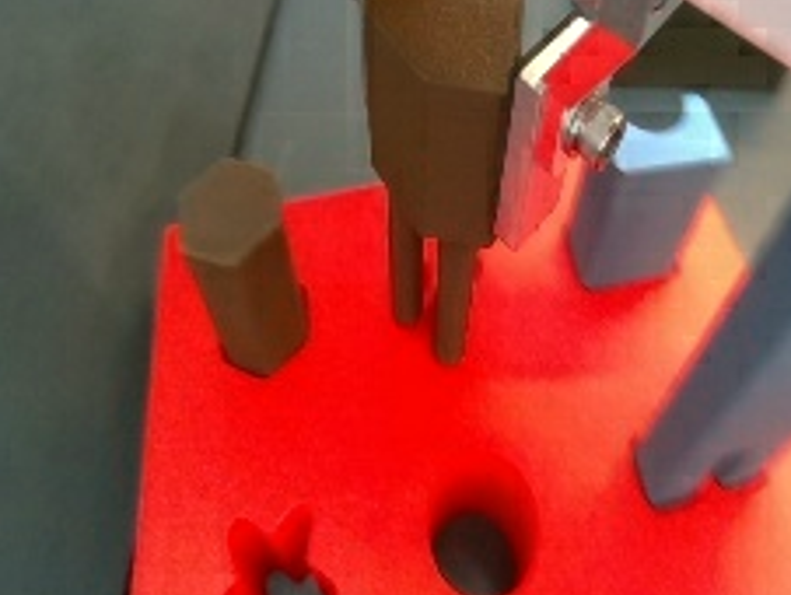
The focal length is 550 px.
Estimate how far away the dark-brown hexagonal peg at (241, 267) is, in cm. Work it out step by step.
Real size ≈ 2.7 cm
Opposite edges: (197, 277), (289, 257)
Size in the image = √((289 − 197)² + (277 − 257)²) = 94 px
Distance = focal length × real size ÷ size in the image = 550 × 2.7 ÷ 94 = 15.8 cm
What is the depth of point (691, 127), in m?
0.181
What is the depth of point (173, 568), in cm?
16.8
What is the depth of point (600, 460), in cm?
18.2
